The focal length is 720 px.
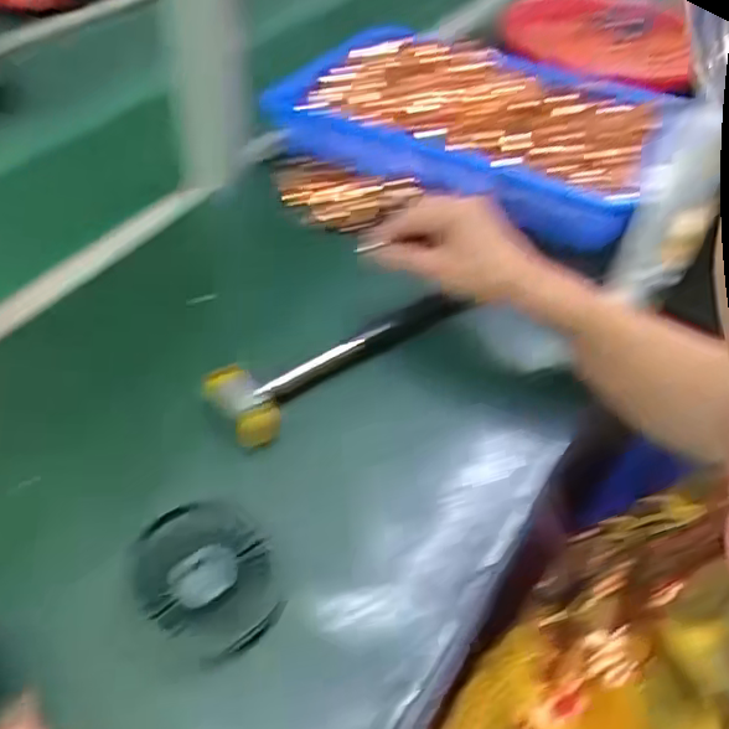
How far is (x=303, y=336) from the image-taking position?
63.6cm

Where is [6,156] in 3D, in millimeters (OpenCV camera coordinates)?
(-455, -264, 911)

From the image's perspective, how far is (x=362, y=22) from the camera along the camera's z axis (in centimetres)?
134.4

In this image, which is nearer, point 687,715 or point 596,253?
point 687,715

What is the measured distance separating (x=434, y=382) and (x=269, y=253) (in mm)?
197

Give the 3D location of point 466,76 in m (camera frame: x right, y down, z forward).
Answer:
(0.114, -0.322, 0.800)

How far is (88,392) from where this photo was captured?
0.563 metres

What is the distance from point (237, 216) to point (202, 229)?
0.038 meters

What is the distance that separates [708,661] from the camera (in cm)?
21.5

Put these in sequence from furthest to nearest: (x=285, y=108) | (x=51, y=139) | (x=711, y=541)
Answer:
(x=51, y=139) > (x=285, y=108) > (x=711, y=541)

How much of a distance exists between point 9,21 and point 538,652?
110.2 centimetres

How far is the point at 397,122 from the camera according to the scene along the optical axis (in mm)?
756

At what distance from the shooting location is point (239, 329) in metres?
0.618

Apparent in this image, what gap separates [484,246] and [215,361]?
252 millimetres

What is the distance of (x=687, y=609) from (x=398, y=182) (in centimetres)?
52.7

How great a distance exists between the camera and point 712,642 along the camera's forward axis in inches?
8.65

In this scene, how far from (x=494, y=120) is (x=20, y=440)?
561mm

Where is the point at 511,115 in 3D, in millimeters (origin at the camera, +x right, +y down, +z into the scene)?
(159, -269, 775)

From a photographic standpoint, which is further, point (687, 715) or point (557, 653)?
point (557, 653)

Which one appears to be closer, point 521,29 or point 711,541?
point 711,541

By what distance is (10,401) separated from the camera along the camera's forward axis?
0.526 m

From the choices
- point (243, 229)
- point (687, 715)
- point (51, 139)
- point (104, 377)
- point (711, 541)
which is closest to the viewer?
point (687, 715)

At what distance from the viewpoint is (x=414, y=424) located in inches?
22.21
